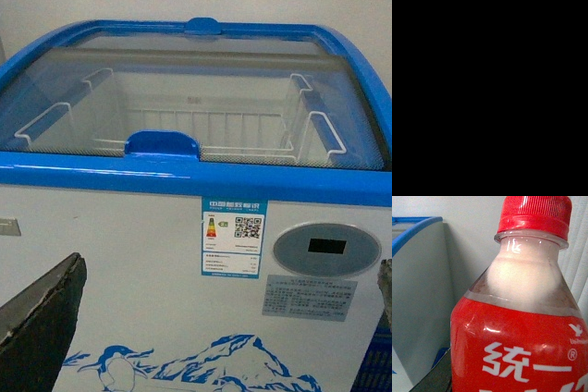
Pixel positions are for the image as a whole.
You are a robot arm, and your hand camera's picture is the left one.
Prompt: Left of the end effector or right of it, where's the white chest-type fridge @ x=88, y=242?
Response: left

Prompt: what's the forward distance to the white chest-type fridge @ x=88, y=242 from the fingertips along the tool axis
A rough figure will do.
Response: about 10 inches

